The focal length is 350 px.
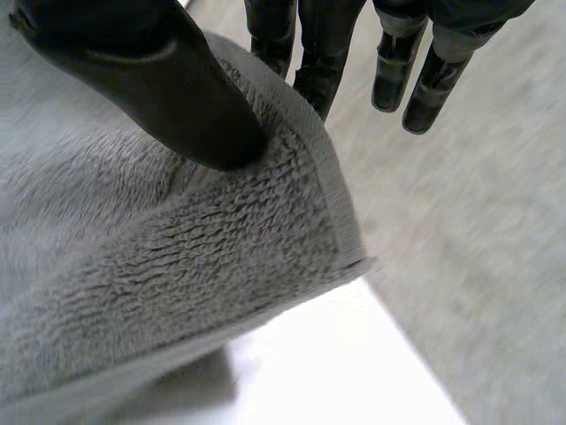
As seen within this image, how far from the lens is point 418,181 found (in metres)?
0.614

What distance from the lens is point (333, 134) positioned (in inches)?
27.87

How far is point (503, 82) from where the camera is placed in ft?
1.791

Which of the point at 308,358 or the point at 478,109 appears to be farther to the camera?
the point at 478,109

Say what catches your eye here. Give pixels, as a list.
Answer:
- towel [160, 266]

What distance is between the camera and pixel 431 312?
0.597 m

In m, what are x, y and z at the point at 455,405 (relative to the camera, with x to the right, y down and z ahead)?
(0.291, 0.325, 0.570)

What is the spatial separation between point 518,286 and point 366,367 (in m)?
0.271

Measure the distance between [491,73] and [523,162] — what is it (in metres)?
0.152

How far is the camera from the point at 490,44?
0.558 metres

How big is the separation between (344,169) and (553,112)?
0.337 m

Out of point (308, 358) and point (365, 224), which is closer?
point (308, 358)

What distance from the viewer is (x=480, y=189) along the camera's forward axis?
560mm

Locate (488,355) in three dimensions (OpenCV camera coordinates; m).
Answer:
(0.331, 0.232, 0.548)

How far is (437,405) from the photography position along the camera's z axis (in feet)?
1.751

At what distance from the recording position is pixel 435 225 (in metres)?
0.597

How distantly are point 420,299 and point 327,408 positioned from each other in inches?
12.11
